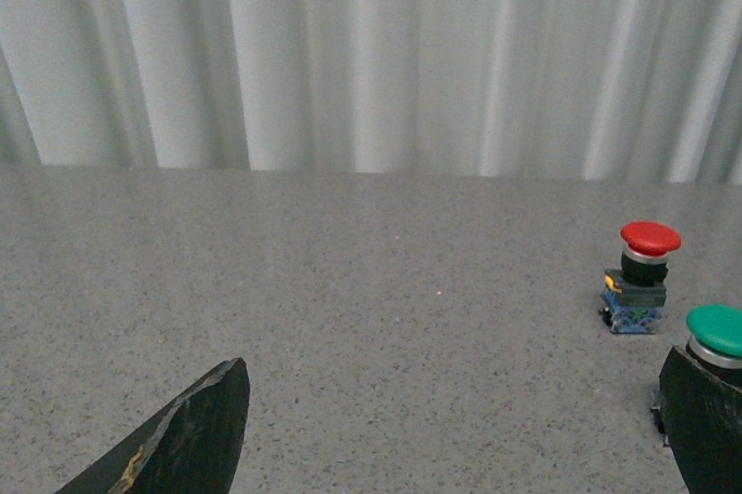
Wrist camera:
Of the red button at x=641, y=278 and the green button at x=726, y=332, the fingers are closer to the green button.
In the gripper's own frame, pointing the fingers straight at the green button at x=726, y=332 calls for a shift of 6.0 inches to the right and 3.2 inches down.
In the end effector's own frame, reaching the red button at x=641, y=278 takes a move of 6.2 inches to the right, 4.4 inches down and 8.5 inches forward.
